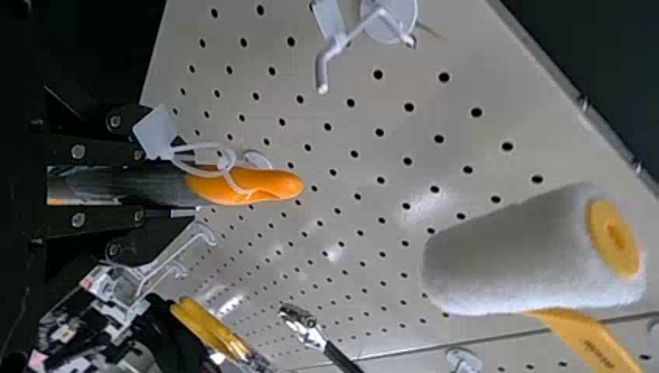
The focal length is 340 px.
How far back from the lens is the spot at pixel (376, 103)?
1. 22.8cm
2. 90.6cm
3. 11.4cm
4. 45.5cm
1. 22.8cm

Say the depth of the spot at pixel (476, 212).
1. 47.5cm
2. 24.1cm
2. 24.1cm

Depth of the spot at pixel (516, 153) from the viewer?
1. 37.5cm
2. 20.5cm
2. 20.5cm

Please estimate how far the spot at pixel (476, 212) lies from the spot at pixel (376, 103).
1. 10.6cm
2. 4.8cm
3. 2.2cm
1. 10.6cm

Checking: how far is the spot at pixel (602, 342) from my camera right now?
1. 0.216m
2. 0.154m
2. 0.154m

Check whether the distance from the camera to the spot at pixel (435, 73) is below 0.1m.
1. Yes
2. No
2. No

